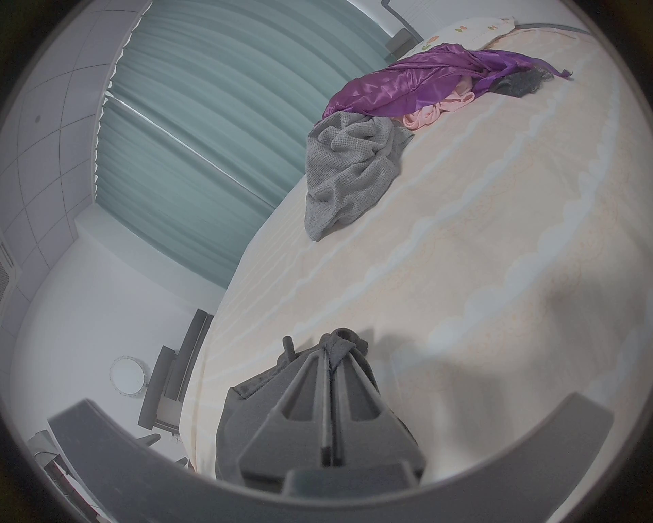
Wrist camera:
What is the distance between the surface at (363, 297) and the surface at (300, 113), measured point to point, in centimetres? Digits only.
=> 145.2
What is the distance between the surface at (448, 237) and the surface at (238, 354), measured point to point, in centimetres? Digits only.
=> 39.9
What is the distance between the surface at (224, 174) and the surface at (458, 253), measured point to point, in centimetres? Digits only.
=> 174.9
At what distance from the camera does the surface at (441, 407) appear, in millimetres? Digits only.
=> 65
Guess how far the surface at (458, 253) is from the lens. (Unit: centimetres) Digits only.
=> 10.2
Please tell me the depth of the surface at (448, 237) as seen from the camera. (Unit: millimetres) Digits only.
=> 113
